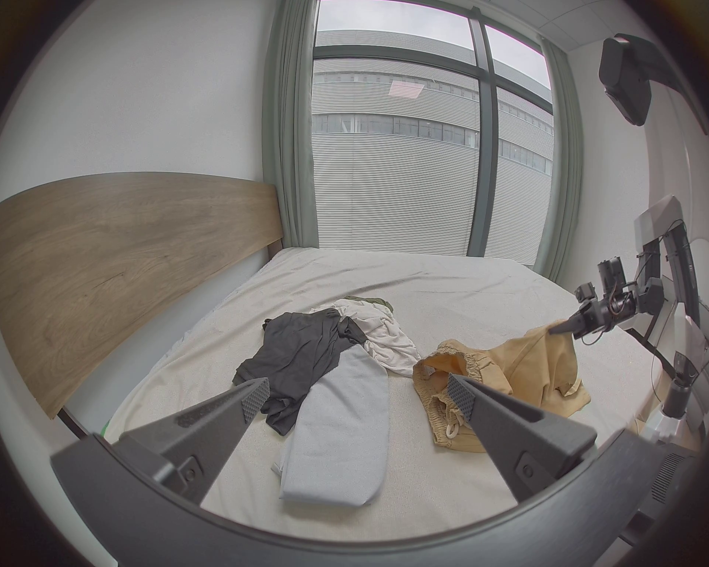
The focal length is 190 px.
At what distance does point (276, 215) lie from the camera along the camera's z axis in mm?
1242

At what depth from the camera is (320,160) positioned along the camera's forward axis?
128.4cm

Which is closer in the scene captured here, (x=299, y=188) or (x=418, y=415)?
(x=418, y=415)

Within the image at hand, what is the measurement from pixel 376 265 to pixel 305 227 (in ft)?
2.053

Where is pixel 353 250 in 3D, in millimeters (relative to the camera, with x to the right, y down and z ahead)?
(-11, -245, 1387)

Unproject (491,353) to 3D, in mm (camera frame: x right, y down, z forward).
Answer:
(281, 143, 330)

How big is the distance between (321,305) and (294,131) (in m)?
1.169

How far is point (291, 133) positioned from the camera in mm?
1037

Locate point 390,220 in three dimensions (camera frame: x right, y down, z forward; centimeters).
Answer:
(28.4, -50.1, 146.6)

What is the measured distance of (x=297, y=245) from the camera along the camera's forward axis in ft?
4.577

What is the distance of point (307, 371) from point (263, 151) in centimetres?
143.4

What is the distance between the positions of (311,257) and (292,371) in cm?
88.7

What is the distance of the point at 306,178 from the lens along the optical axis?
1.178m

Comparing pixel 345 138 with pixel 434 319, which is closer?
pixel 434 319

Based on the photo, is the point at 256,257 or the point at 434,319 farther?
the point at 256,257

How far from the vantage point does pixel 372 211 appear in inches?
56.60

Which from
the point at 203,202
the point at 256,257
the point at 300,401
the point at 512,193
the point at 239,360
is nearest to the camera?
the point at 300,401

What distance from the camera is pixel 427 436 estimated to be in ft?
0.885

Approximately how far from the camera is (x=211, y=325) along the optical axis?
49.9 cm

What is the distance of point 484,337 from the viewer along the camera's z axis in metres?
0.510

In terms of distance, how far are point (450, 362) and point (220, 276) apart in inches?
35.99

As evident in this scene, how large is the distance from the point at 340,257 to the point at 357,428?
1014 mm

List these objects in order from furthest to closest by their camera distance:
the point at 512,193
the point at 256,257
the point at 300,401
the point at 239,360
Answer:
the point at 512,193 > the point at 256,257 > the point at 239,360 > the point at 300,401
